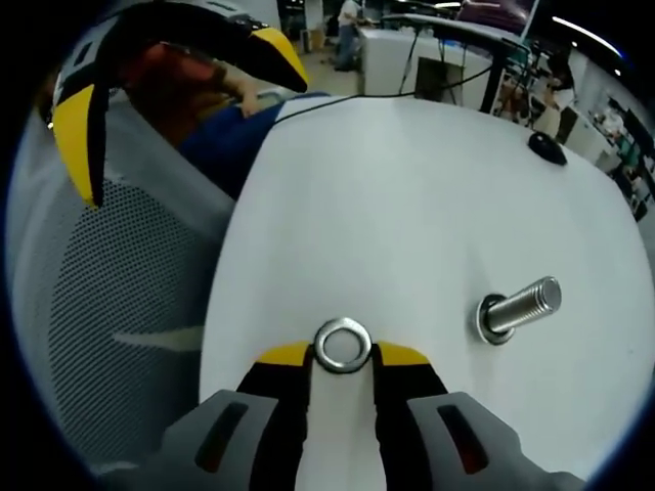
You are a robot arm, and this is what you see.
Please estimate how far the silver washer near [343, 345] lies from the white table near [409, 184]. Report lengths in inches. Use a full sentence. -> Measured point to point, the silver washer near [343, 345] and the white table near [409, 184] are 5.8 inches apart.
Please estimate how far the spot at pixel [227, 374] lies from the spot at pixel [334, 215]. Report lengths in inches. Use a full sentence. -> Measured point to point, the spot at pixel [227, 374] and the spot at pixel [334, 215] are 5.8 inches apart.
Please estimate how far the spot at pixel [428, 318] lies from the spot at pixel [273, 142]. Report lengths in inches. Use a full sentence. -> Measured point to point, the spot at pixel [428, 318] and the spot at pixel [273, 142] are 9.8 inches apart.
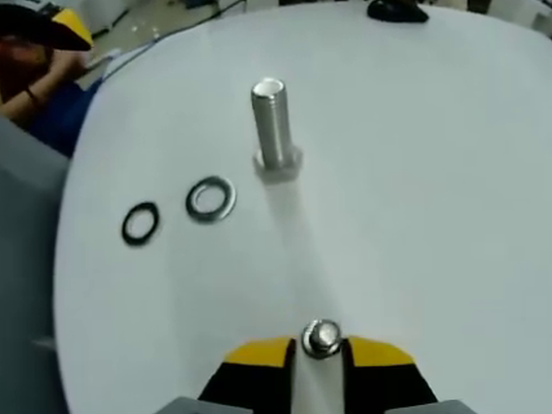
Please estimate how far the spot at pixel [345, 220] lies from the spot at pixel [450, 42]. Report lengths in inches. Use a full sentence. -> Measured point to point, the spot at pixel [345, 220] and the spot at pixel [450, 42] are 14.0 inches apart.
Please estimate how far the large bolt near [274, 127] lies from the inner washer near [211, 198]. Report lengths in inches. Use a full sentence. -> Measured point to point, the large bolt near [274, 127] and the inner washer near [211, 198] are 2.6 inches apart.
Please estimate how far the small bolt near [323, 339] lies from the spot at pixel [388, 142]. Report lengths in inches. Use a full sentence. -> Measured point to point, the small bolt near [323, 339] and the spot at pixel [388, 142] are 5.8 inches apart.
